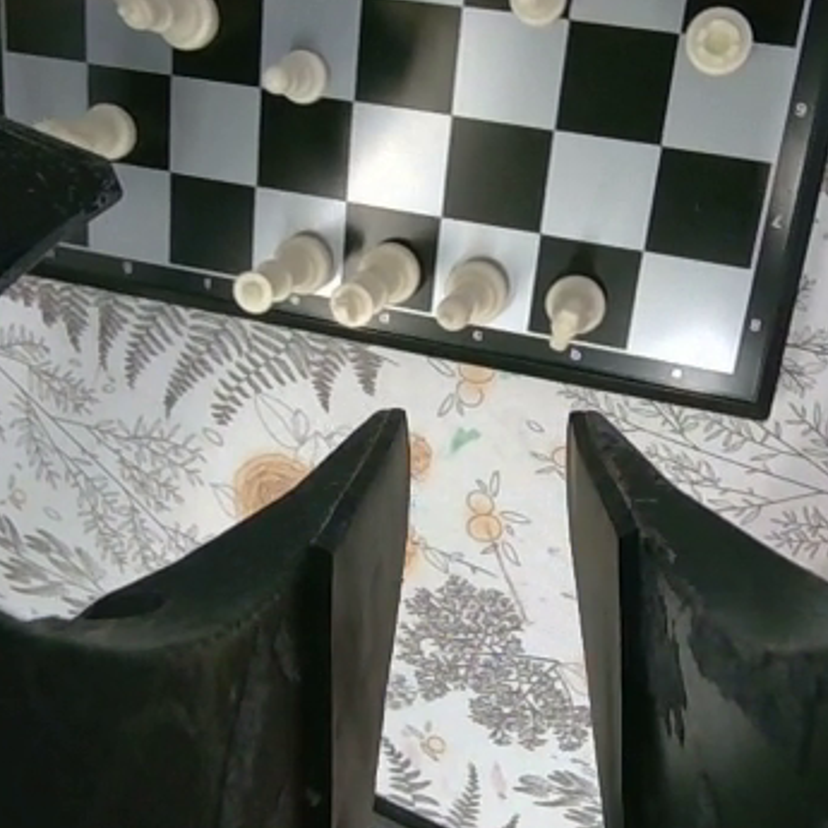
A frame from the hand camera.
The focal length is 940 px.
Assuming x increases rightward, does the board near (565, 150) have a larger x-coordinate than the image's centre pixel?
yes
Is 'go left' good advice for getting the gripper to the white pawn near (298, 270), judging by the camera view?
yes
